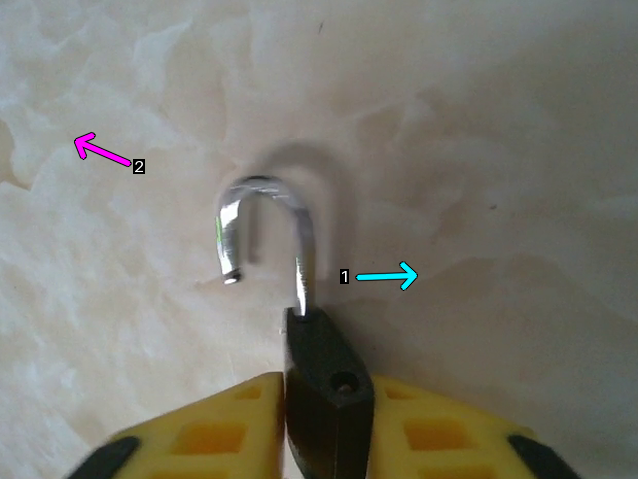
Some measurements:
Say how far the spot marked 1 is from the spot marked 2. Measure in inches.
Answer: around 4.3 inches
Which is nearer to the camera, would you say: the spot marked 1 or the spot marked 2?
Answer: the spot marked 1
